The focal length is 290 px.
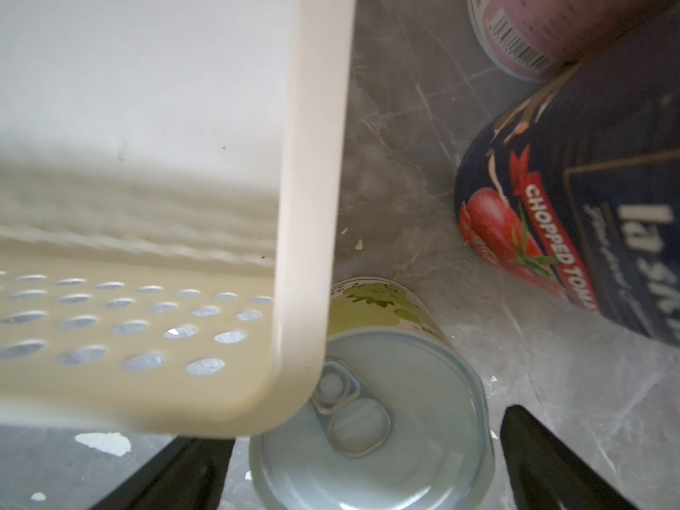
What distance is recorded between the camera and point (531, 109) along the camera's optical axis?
0.088 meters

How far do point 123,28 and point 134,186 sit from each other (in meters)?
0.061

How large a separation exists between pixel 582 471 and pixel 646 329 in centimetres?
3.5

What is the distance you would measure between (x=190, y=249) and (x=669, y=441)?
0.278 m

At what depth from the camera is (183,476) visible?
0.251 ft

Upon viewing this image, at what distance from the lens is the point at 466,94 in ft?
0.417

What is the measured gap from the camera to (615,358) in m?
0.144

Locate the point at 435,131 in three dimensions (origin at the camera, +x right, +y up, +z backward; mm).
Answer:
(45, 53, -130)

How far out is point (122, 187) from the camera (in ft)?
0.447

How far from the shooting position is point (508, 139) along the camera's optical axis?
9.4 cm

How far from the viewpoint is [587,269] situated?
2.71 inches

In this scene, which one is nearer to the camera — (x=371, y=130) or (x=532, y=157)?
(x=532, y=157)

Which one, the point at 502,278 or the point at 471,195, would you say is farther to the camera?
the point at 502,278

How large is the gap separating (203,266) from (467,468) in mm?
130

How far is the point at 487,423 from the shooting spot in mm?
85

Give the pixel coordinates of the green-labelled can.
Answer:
(423,397)

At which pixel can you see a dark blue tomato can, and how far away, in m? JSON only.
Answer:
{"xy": [609, 229], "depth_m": 0.059}

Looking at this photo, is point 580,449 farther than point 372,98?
Yes

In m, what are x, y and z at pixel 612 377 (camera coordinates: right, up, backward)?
(0.149, -0.062, -0.145)
